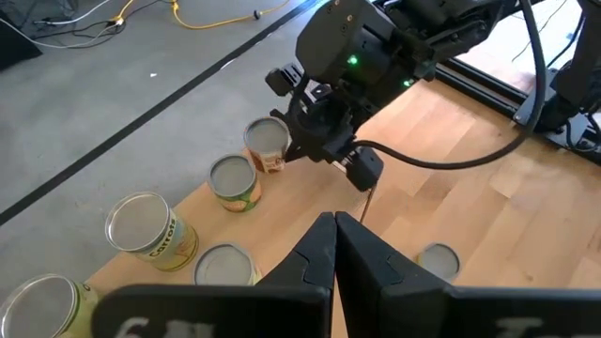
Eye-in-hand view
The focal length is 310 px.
**Would the test x > width / 2 evaluate to true for the low yellow-green can located at (49, 306)?**
no

**After rotating the photo 90 degrees counterclockwise, is the short can located at (146, 231) higher or lower than the low yellow-green can located at (49, 306)?**
higher

**Left or right: which direction should I push the short can located at (146, 231) to widen its gap from the photo's centre line?**
left

